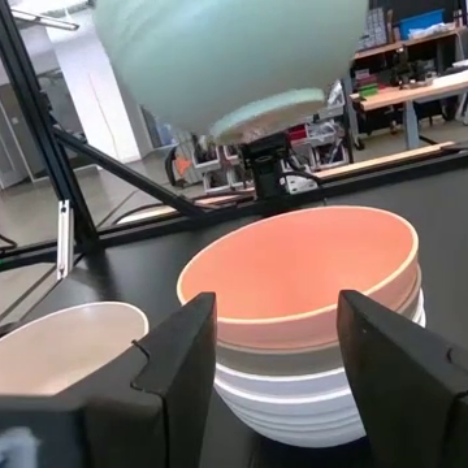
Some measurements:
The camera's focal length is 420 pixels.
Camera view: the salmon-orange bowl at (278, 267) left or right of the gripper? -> Right.
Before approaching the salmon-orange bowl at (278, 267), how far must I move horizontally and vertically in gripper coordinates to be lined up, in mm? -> Right by 24 mm, down by 88 mm.
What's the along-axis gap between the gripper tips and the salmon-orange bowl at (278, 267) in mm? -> Approx. 214 mm.
